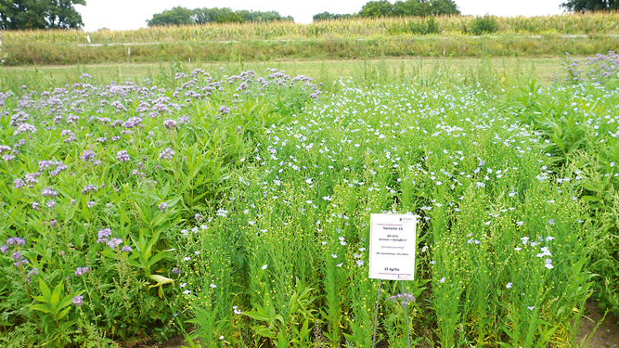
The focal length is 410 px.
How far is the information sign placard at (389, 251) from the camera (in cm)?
229.3
